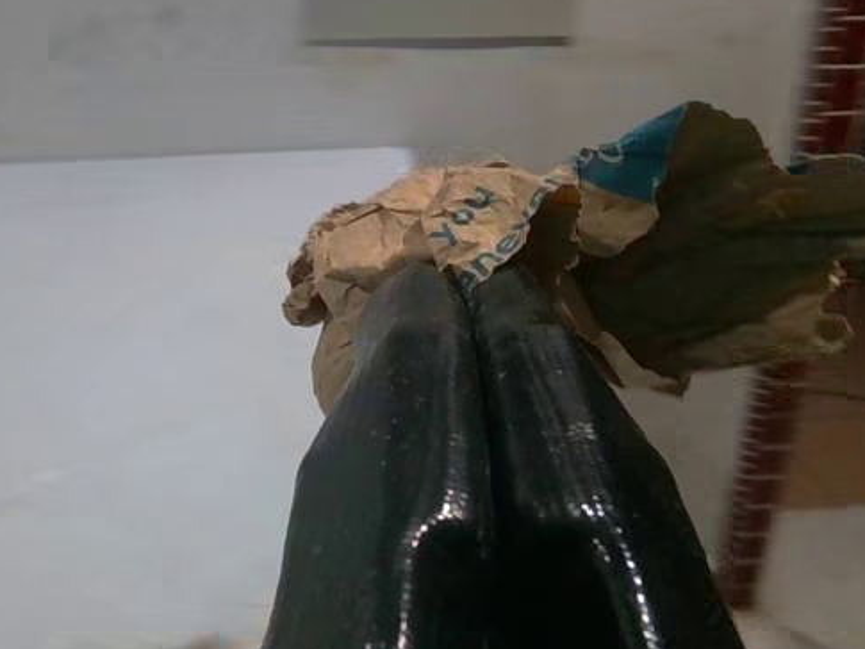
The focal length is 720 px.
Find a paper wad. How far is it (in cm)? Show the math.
Position in the image: (685, 252)
Edge pixels: (575, 155), (631, 383)
Size in pixels = √((631 - 575)² + (383 - 155)²) = 235 px
Actual size ≈ 3.8 cm
Distance = focal length · actual size / size in pixels = 720 · 3.8 / 235 = 11.6 cm
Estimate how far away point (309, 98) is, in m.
0.877
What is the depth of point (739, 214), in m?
0.112
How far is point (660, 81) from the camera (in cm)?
88.0
